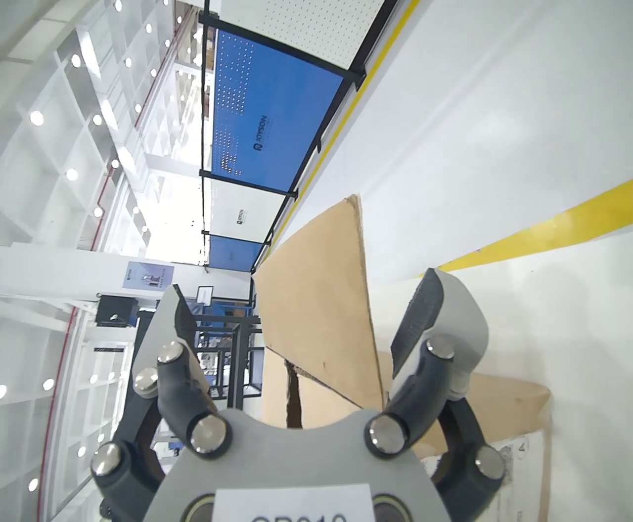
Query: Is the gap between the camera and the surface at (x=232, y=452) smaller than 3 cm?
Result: No
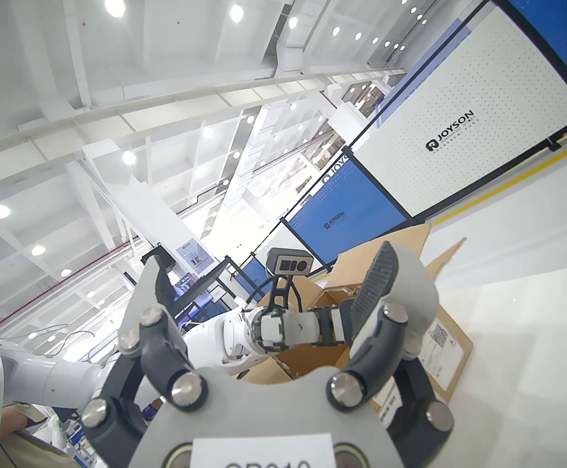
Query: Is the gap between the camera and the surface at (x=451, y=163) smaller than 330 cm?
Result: Yes
